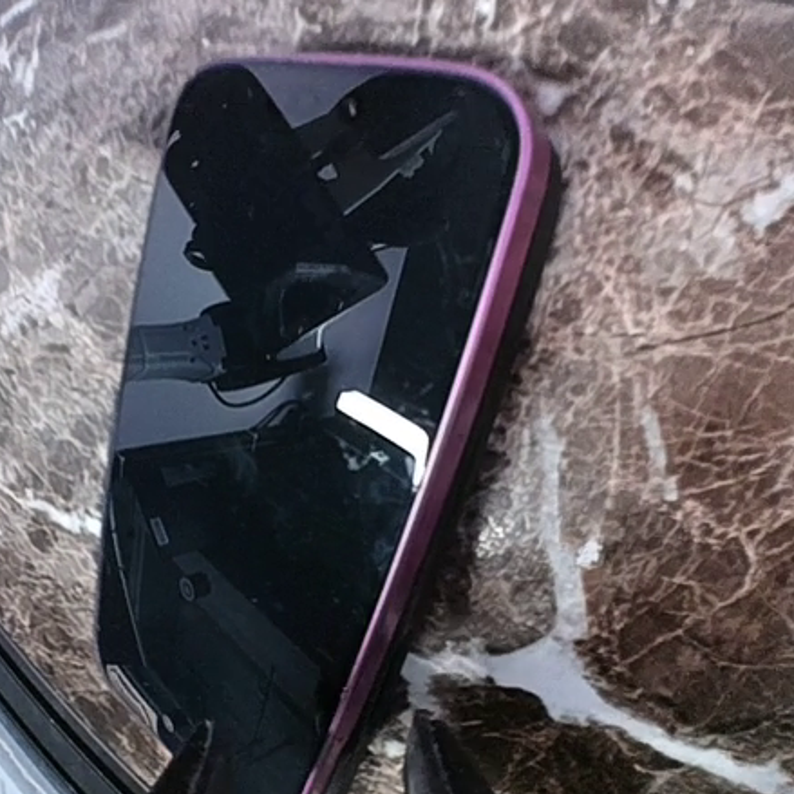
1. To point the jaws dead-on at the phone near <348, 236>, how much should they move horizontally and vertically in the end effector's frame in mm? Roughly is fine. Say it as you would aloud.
Right by four millimetres, then up by seventy-six millimetres
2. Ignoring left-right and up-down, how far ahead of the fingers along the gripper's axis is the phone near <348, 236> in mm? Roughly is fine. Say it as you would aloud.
Twenty-six millimetres
